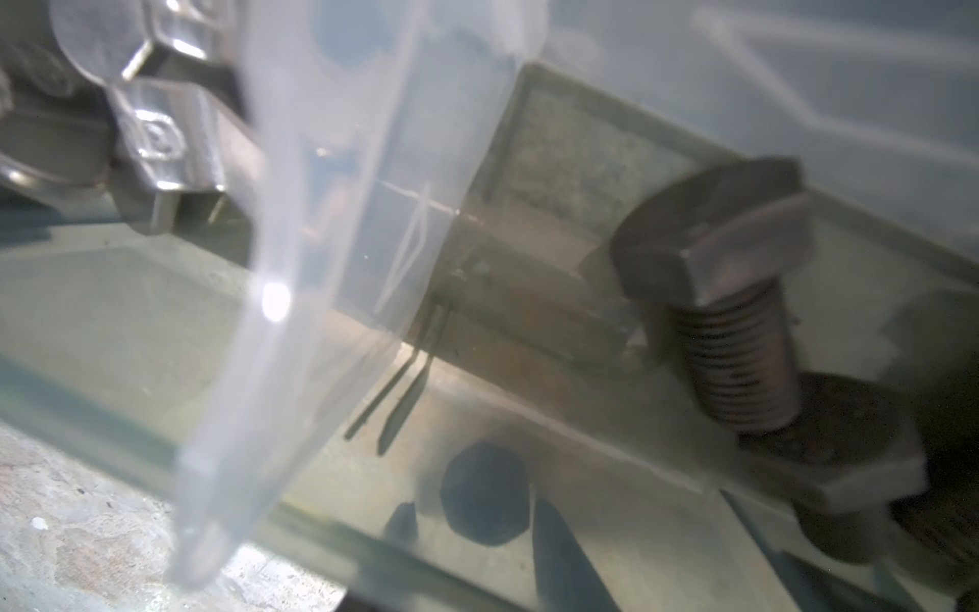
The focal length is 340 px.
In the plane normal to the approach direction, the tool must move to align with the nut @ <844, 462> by 0.06 m right and 0.05 m up.
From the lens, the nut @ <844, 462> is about 0.05 m away.
